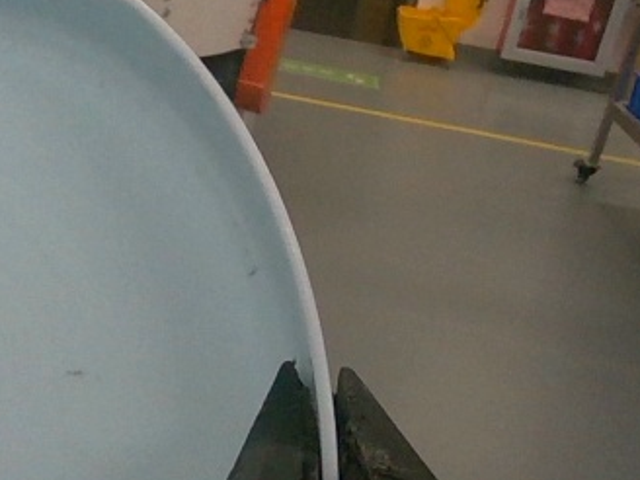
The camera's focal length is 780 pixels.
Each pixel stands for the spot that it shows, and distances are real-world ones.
Point <295, 399> and point <348, 467> sit about 1 centimeter from each other.
In camera coordinates, point <313, 352> has a depth of 9 centimeters.
The estimated depth of point <348, 467> from the camera is 8 centimeters.
